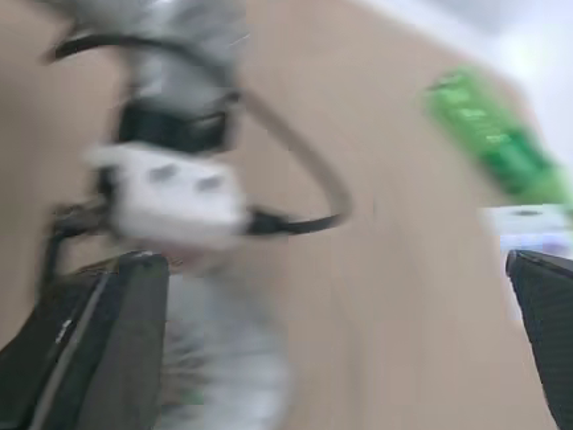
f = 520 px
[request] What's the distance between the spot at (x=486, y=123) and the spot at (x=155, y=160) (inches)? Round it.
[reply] Somewhere around 22 in.
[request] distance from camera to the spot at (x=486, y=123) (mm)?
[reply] Around 686 mm.
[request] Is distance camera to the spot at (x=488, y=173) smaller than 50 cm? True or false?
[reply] False.
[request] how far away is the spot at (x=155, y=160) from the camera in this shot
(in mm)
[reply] About 233 mm.
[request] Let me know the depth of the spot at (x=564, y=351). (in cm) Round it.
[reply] Depth: 8 cm.
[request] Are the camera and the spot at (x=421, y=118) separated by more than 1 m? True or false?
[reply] False.
